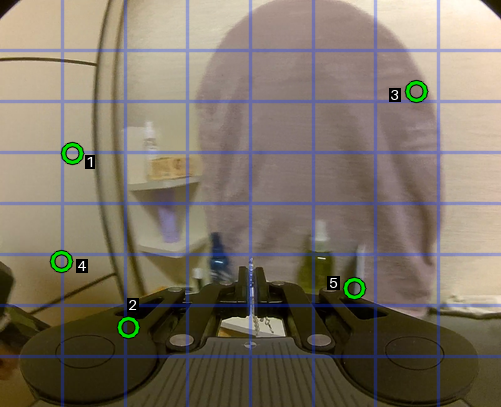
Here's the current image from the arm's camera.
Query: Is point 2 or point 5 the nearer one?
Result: point 2
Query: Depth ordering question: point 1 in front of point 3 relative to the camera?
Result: No.
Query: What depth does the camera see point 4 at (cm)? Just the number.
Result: 46.6
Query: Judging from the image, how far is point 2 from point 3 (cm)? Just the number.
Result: 40.6
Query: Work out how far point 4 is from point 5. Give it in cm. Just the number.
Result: 67.6
